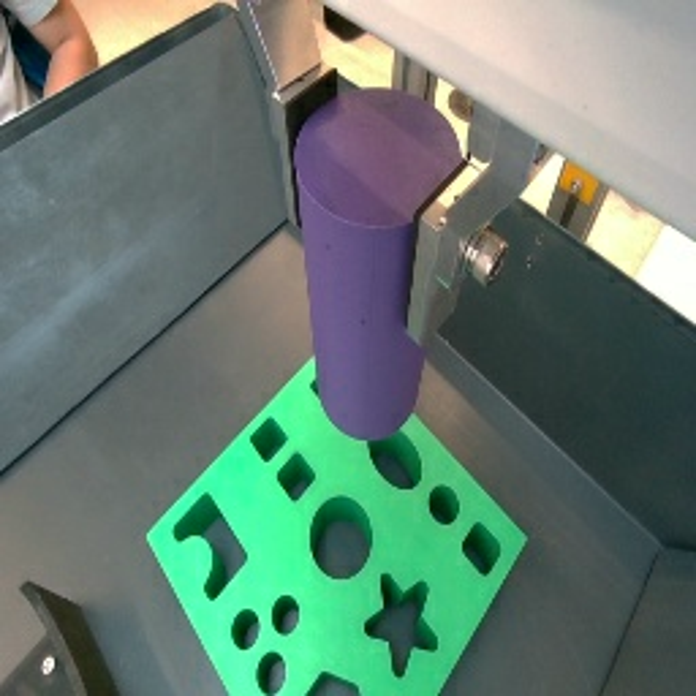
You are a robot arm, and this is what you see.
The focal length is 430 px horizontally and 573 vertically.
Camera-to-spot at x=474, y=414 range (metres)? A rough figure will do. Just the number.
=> 0.45
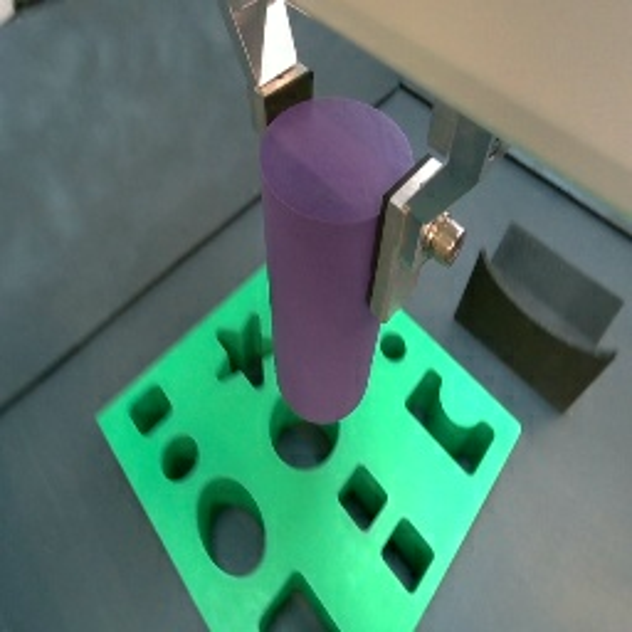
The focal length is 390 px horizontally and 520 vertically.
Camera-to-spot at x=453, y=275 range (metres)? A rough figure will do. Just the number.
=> 0.43
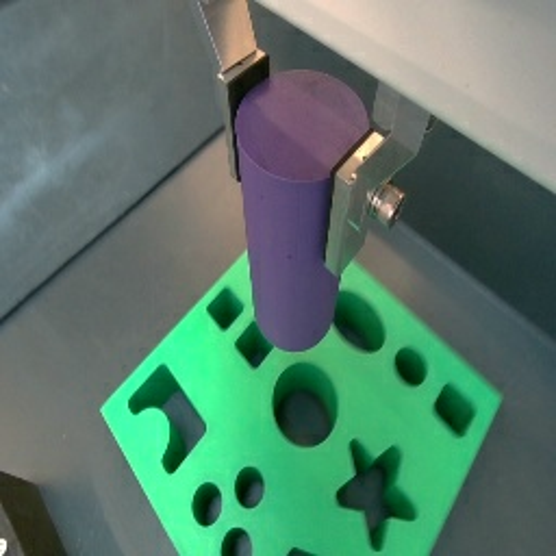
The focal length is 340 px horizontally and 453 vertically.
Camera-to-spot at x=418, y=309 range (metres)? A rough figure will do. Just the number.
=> 0.35
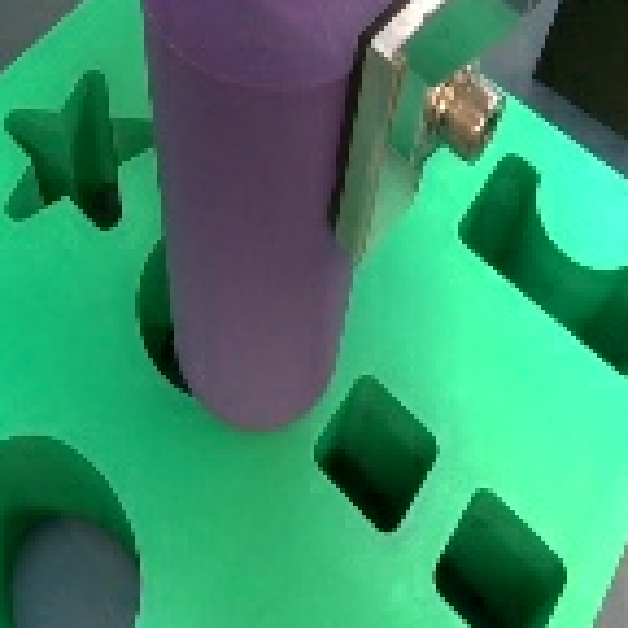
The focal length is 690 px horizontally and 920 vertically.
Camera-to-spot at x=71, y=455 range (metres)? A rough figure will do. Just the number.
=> 0.19
